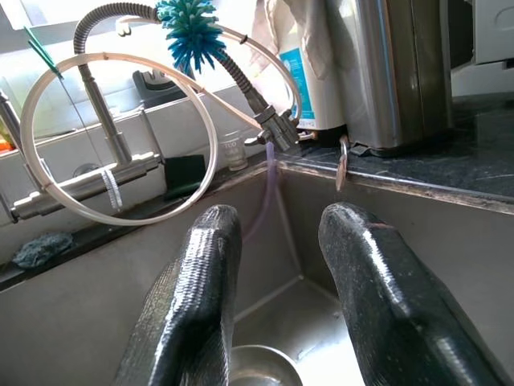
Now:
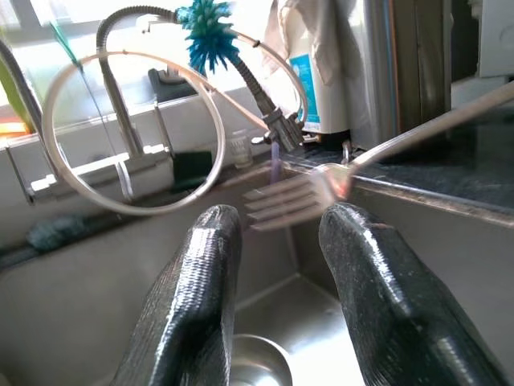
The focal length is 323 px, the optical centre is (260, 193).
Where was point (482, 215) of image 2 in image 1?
[496, 208]
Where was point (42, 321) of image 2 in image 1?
[33, 345]
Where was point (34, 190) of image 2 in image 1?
[18, 208]
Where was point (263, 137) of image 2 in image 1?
[257, 137]
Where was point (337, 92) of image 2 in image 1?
[331, 86]
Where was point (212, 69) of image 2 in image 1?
[198, 68]
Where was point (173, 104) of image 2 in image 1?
[161, 108]
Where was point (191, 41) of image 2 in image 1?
[174, 40]
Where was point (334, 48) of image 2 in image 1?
[325, 40]
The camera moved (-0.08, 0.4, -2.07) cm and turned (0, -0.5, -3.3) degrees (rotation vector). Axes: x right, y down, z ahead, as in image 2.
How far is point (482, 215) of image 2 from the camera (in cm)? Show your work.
Match in image 1: (496, 208)
Lens distortion: small
With the camera's turn undone = (496, 208) rotated by (0, 0.5, 3.3) degrees = (499, 222)
Parallax in x = 499 - 482 = 17 px
Pixels from centre = 499 - 260 = 239 px
Depth = (focal length · move right - pixels from centre · move ahead) / parallax = (323 · (-0.08) - 239 · (-2.07)) / 17 = (-25.84 - (-494.73)) / 17 = 468.89 / 17 = 27.6 cm
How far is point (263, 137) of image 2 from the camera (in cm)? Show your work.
Match in image 1: (257, 137)
Lens distortion: small
With the camera's turn undone = (257, 137) rotated by (0, 0.5, 3.3) degrees = (263, 137)
Parallax in x = 263 - 263 = 0 px, too small to triangulate
Depth by eye ≈ 37.8 cm
